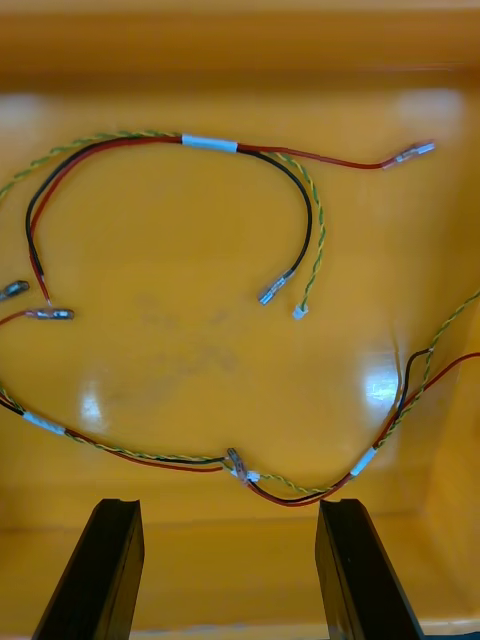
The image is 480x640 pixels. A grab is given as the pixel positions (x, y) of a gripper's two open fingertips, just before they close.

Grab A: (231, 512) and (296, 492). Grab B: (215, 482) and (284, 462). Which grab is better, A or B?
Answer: B

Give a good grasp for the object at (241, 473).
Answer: [[223, 474], [268, 458]]

